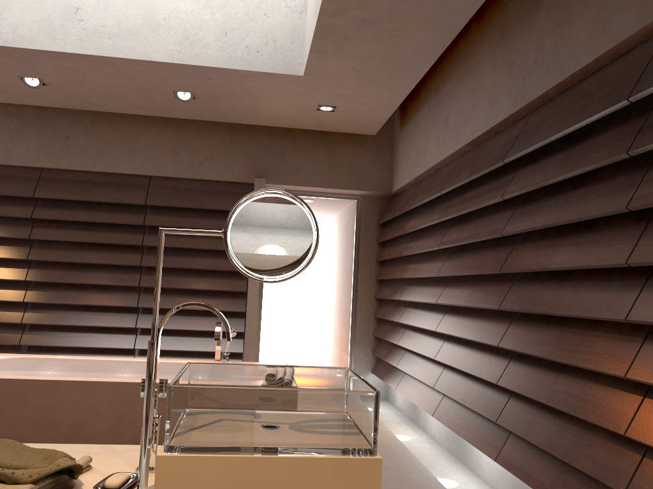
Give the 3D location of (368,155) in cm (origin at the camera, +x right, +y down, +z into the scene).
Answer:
(42, -89, 563)

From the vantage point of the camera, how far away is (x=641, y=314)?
1837 mm

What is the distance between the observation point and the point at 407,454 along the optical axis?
355cm

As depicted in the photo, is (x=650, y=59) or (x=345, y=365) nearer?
(x=650, y=59)

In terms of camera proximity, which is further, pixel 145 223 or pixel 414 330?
pixel 145 223

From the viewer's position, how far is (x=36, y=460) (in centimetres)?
109

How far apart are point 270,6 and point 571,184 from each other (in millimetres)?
2543

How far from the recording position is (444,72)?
13.9 feet

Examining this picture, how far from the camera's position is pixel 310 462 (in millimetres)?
1078

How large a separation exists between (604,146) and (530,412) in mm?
1238

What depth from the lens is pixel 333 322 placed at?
226 inches

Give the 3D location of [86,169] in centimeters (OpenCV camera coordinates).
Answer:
(-223, -70, 526)

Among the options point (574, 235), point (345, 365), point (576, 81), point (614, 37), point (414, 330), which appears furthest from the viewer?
point (345, 365)

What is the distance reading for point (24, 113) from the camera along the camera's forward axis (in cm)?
522

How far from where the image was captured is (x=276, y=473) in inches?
42.0

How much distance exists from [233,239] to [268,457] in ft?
1.38

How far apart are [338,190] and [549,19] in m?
3.10

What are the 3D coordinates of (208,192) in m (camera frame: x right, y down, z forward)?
(-1.12, -0.50, 5.40)

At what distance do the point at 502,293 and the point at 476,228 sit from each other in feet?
1.78

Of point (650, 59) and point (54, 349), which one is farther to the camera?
point (54, 349)

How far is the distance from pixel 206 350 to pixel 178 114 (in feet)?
7.08

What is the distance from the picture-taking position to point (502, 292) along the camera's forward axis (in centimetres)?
294

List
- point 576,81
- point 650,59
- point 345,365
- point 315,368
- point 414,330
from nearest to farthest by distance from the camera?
1. point 315,368
2. point 650,59
3. point 576,81
4. point 414,330
5. point 345,365
